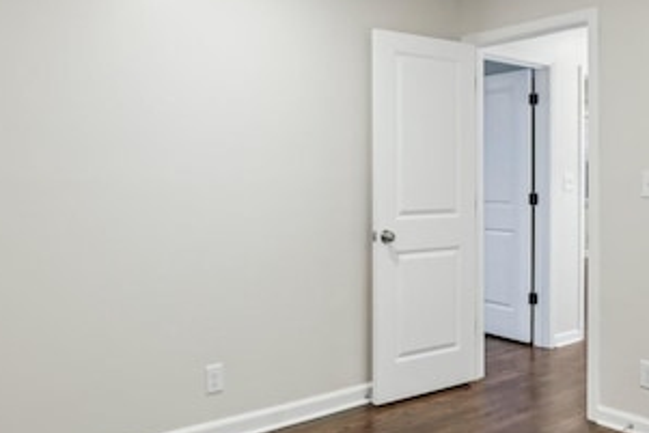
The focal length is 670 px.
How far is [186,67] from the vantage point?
300 centimetres

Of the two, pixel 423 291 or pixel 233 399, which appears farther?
pixel 423 291

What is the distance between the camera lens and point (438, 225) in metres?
3.88

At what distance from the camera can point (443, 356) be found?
156 inches

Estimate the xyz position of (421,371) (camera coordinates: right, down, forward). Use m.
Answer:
(0.55, 0.89, 3.86)

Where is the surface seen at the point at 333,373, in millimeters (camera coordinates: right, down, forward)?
(42, 843, 3609)

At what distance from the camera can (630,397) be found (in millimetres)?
3349

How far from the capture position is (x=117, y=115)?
281 centimetres

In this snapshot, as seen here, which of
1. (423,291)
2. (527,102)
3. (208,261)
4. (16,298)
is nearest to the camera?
(16,298)

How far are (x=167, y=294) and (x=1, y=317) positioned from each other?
0.69 metres

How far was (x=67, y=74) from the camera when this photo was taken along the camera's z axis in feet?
8.76

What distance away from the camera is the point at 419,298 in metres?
3.82

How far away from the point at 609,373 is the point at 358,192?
5.18 feet

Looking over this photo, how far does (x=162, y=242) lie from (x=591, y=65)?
7.57 ft

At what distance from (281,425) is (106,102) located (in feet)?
5.88

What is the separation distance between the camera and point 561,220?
5.00m

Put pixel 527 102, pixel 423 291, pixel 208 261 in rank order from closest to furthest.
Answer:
pixel 208 261
pixel 423 291
pixel 527 102

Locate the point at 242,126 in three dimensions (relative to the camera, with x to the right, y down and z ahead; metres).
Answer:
(-0.40, -0.44, 3.20)

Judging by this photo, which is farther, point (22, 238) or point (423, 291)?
point (423, 291)

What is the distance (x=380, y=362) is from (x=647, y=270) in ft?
4.70

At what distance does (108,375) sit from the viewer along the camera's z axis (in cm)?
284

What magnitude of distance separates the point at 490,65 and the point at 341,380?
9.19 feet

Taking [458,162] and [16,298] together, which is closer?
[16,298]
